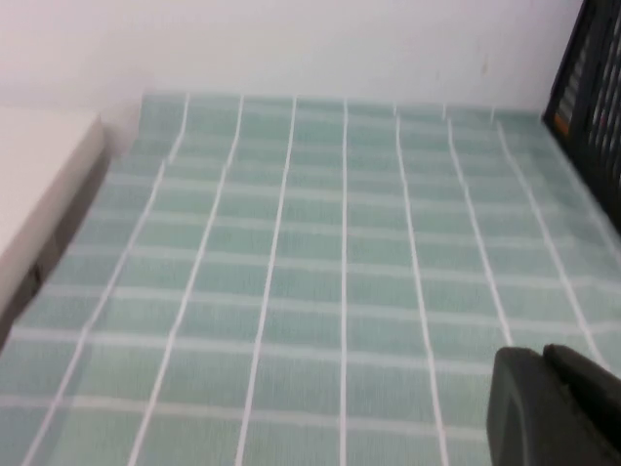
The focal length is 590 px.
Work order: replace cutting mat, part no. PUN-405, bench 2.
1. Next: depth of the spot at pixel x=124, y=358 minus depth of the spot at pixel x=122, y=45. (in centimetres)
-18.5
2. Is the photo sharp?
No, the photo looks soft and slightly blurry.
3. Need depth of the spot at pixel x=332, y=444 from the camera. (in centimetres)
26.9
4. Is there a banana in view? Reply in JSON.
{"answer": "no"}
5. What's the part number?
The part number is PUN-405.
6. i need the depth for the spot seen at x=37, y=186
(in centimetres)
41.9
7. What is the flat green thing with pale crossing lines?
A green gridded surface
